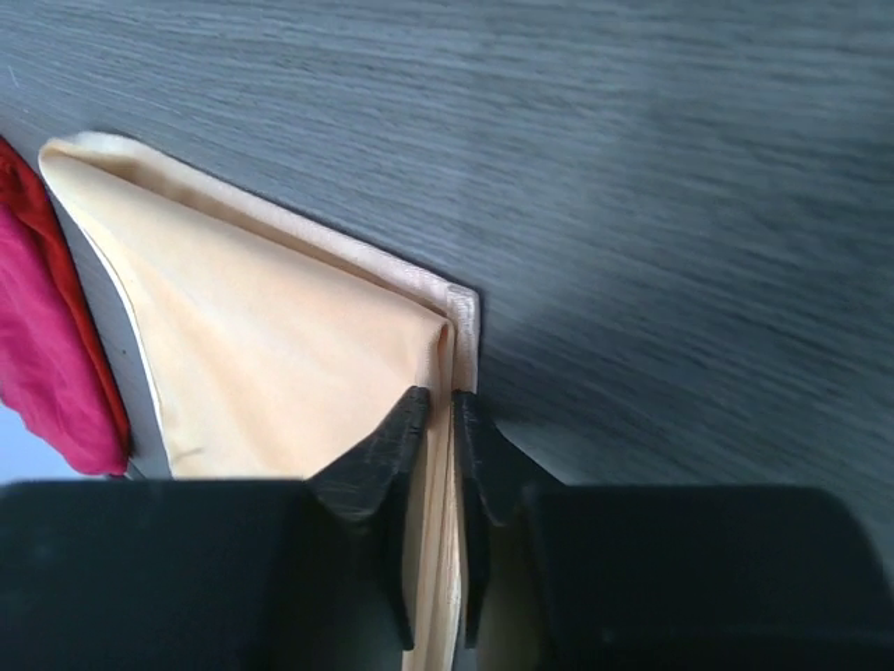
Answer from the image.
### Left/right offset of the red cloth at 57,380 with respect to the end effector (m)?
Left 0.317 meters.

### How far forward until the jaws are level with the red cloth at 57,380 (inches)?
6.7 inches.

